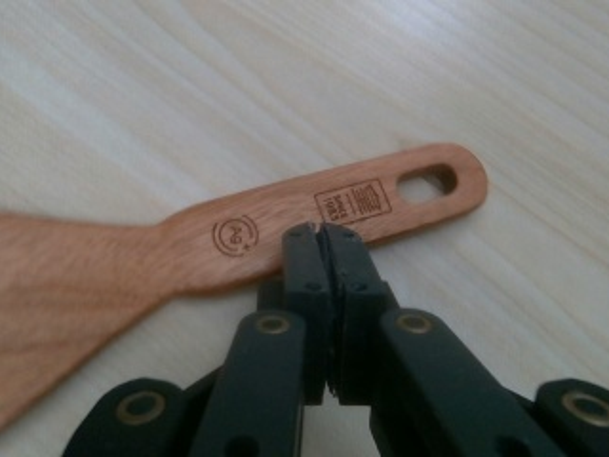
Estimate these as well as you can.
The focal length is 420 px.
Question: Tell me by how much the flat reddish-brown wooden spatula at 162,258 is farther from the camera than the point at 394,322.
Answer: ~3.7 cm

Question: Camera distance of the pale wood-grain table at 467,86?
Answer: ~14.8 cm

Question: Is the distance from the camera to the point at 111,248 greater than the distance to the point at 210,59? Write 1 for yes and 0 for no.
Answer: 0

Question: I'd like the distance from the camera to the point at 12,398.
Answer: ~9.4 cm

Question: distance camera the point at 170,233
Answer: ~11.1 cm

